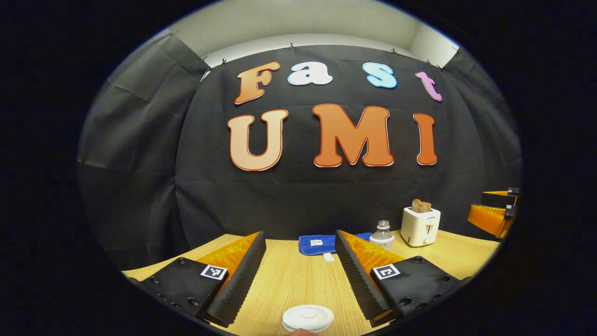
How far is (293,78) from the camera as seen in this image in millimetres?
646

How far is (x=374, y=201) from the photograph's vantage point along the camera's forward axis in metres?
0.560

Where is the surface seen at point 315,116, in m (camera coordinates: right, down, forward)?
(0.071, -0.263, 0.609)

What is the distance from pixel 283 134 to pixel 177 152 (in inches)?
23.36

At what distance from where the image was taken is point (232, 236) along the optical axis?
654 mm

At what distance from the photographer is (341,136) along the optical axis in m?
0.578

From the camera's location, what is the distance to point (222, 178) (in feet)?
2.152

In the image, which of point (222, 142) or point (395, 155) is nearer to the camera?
point (395, 155)

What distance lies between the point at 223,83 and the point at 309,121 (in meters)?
0.641

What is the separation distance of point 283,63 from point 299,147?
0.633 meters

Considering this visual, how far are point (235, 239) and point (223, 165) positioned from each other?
1.378 ft

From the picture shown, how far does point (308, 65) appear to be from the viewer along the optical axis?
64.8 centimetres

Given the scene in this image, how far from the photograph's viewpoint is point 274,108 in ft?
2.098

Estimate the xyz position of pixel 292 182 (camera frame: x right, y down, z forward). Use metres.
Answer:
(-0.027, 0.057, 0.618)

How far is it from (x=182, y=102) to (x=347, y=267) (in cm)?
104.5

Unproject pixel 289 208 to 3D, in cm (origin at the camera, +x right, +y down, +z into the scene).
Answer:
(-3.8, 18.9, 62.3)

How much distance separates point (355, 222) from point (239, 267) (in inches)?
23.91

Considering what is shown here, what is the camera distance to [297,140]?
2.017ft

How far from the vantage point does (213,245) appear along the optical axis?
514 millimetres
